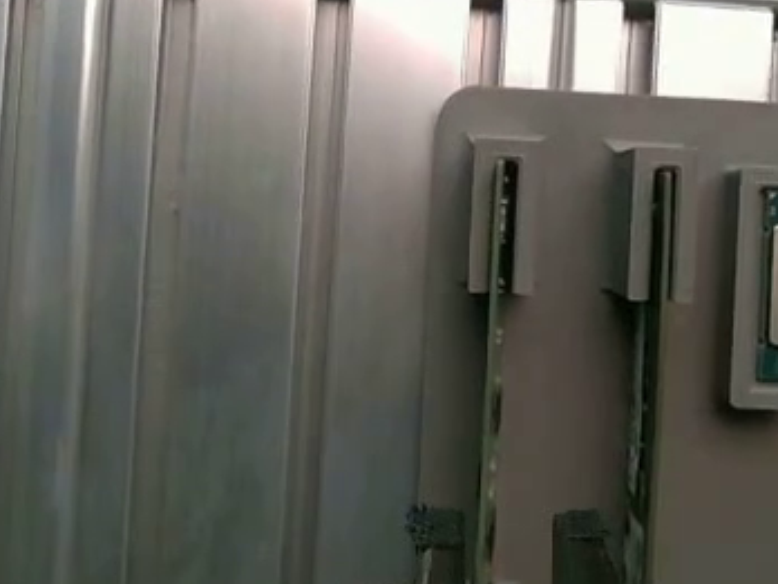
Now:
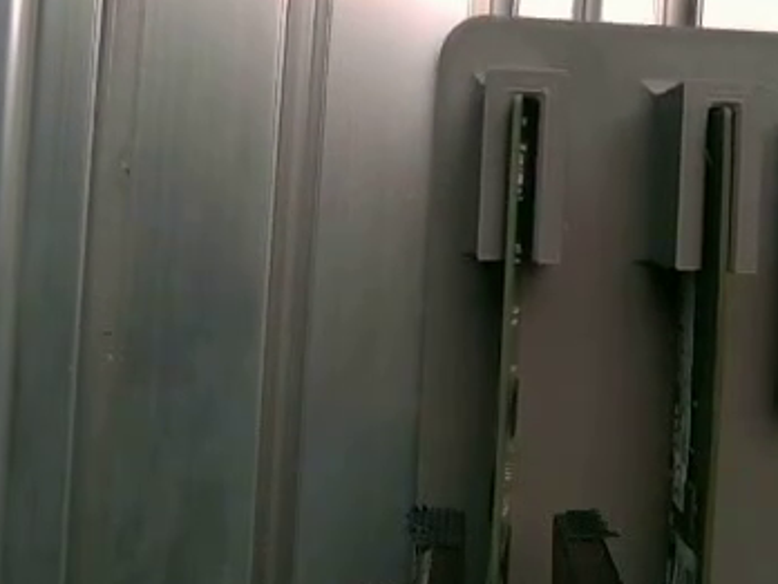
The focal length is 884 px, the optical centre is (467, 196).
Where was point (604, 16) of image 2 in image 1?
[575, 84]
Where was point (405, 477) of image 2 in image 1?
[409, 467]
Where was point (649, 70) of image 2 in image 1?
[610, 131]
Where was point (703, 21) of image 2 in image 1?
[656, 87]
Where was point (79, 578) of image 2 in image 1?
[138, 551]
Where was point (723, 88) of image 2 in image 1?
[666, 153]
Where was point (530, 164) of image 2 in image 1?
[511, 214]
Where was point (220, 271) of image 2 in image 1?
[255, 297]
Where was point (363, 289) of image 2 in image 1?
[374, 312]
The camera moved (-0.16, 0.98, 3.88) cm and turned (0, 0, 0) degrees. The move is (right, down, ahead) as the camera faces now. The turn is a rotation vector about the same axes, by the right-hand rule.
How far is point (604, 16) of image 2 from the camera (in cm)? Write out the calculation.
Match in image 1: (575, 84)
Lens distortion: small
Corrected for the turn = (575, 84) rotated by (0, 0, 0) degrees = (575, 84)
Shift in y = 84 - 16 = 68 px
Pixels from centre = 84 - 196 = -112 px
Depth = (focal length * move down - pixels from centre * move ahead) / shift = (884 * 0.98 - (-112) * 3.88) / 68 = (866.32 - (-434.56)) / 68 = 1300.88 / 68 = 19.1 cm
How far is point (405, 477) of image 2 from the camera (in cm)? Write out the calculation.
Match in image 1: (409, 467)
Lens distortion: small
Corrected for the turn = (409, 467) rotated by (0, 0, 0) degrees = (409, 467)
Shift in y = 467 - 477 = -10 px
Pixels from centre = 467 - 196 = 271 px
Depth = (focal length * move down - pixels from centre * move ahead) / shift = (884 * 0.98 - 271 * 3.88) / (-10) = (866.32 - 1051.48) / (-10) = -185.16 / (-10) = 18.5 cm
